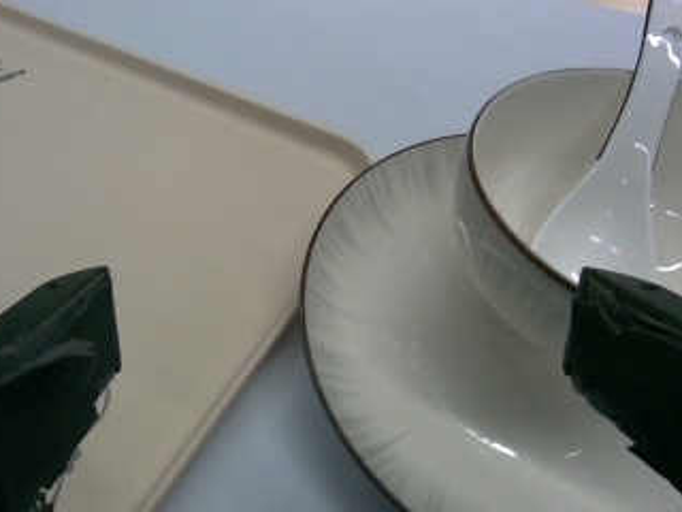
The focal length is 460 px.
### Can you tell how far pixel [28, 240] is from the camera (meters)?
0.209 m

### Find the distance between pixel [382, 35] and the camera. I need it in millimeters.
326 mm

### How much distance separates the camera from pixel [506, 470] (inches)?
6.3 in

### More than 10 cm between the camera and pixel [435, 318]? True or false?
True

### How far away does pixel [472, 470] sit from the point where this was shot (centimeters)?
15.9 cm

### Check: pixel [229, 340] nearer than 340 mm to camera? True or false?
True

